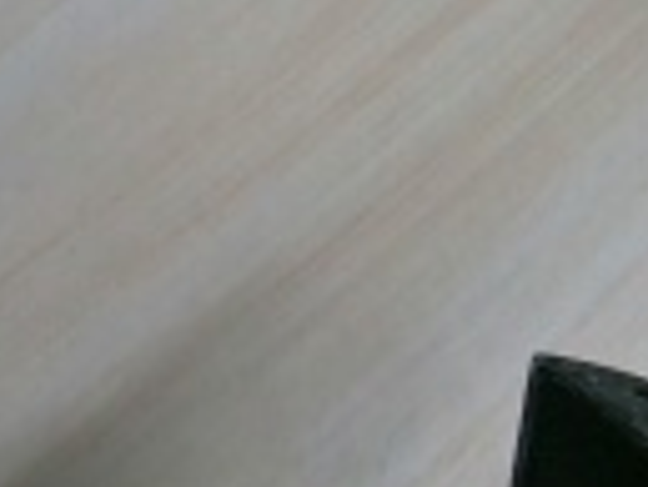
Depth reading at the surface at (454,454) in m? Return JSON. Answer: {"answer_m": 0.156}
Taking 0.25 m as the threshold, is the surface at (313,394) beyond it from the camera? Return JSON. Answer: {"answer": false}
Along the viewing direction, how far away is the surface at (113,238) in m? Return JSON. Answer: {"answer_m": 0.148}
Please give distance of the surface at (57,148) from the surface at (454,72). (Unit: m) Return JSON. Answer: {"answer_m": 0.059}
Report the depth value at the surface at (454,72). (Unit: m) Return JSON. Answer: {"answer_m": 0.170}
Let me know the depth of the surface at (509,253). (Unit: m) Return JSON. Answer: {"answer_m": 0.166}
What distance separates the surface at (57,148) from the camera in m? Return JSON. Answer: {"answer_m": 0.148}
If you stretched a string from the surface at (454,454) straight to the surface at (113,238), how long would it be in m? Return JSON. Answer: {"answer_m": 0.056}
